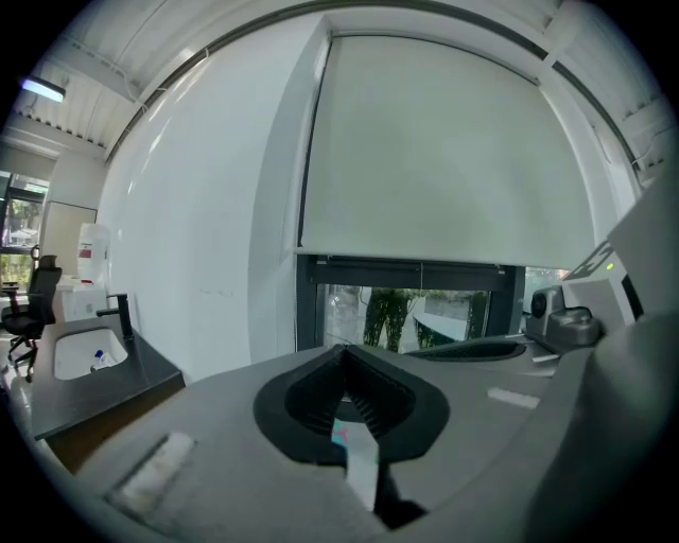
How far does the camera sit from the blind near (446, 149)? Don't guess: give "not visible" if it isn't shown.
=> 39.7 cm
